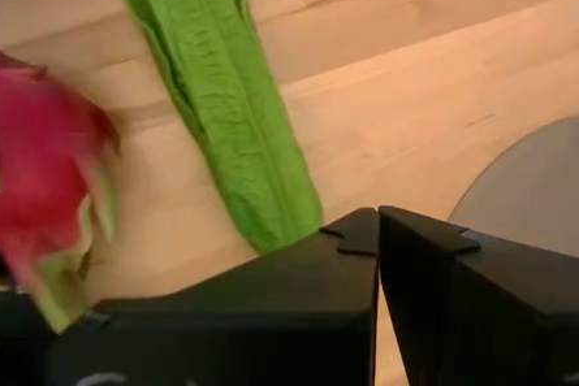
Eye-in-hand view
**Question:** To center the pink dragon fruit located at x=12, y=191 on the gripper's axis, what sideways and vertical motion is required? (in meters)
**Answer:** 0.155 m left and 0.024 m down

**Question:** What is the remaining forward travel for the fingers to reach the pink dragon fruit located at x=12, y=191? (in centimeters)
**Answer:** 7.5 cm

